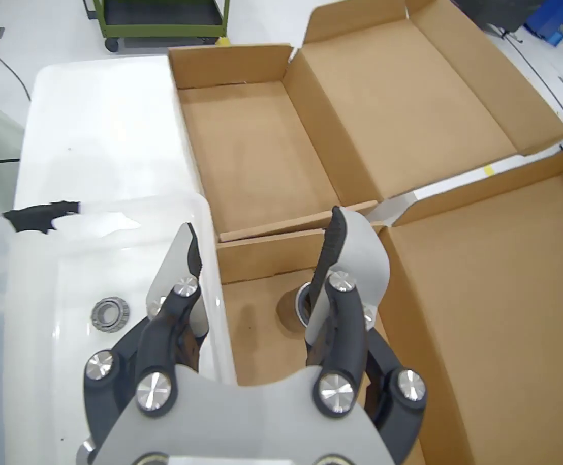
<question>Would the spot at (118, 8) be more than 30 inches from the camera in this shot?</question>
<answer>Yes.</answer>
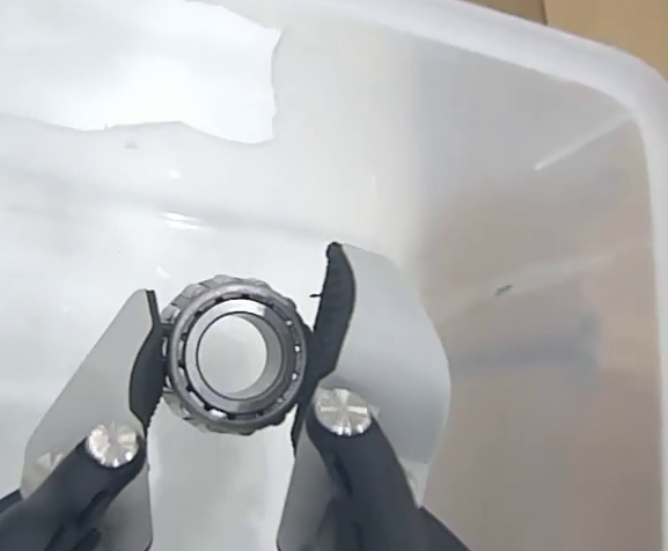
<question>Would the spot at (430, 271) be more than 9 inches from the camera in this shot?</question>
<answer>No.</answer>
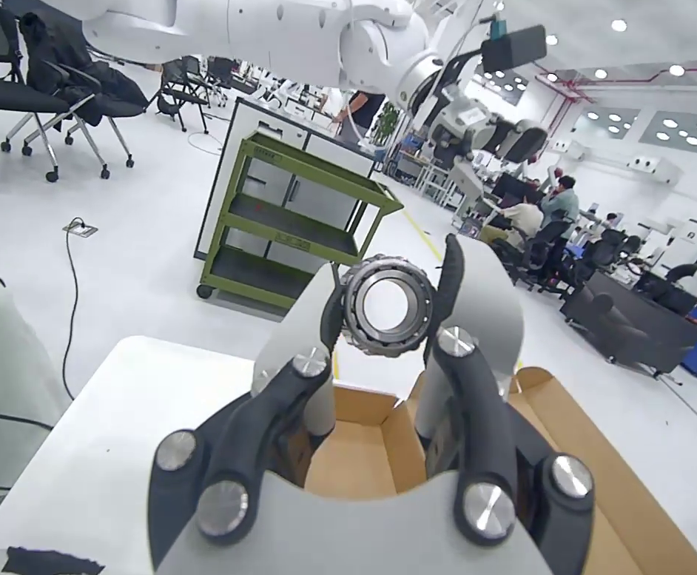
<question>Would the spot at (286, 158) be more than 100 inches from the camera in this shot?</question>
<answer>No.</answer>
